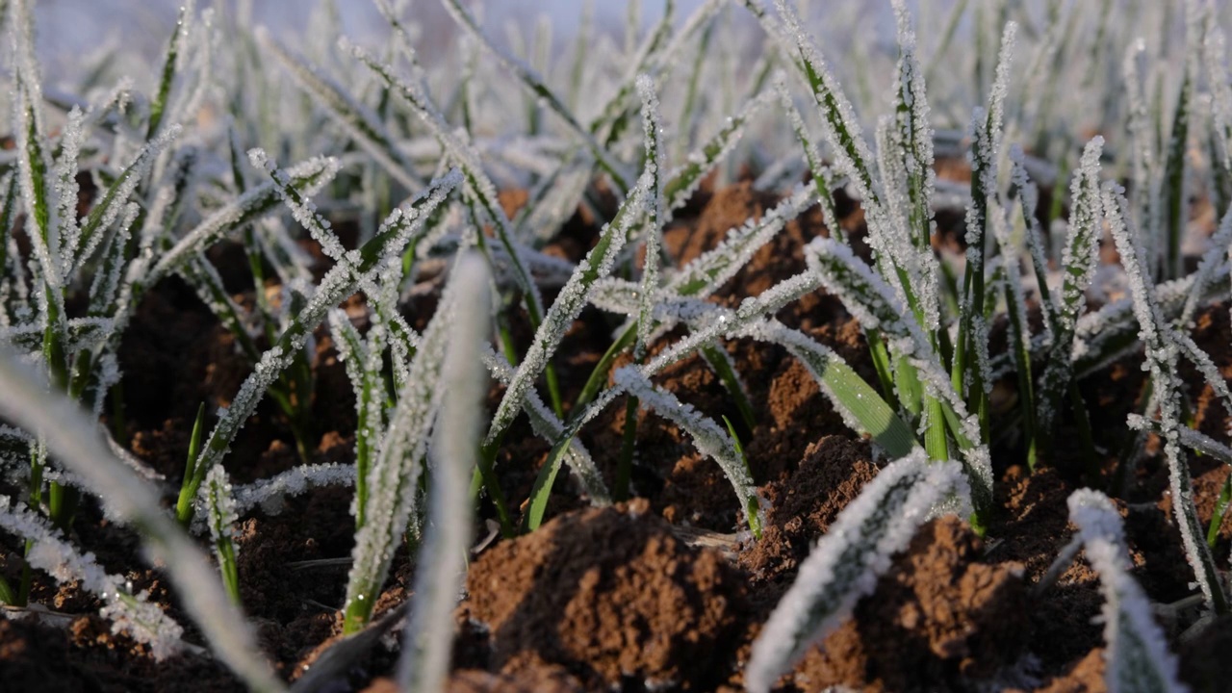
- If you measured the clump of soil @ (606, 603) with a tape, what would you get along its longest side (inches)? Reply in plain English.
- The object referred to as the clump of soil @ (606, 603) is roughly 1.5 inches long.
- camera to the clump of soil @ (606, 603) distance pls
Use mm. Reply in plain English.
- The clump of soil @ (606, 603) lies at roughly 177 millimeters from the camera.
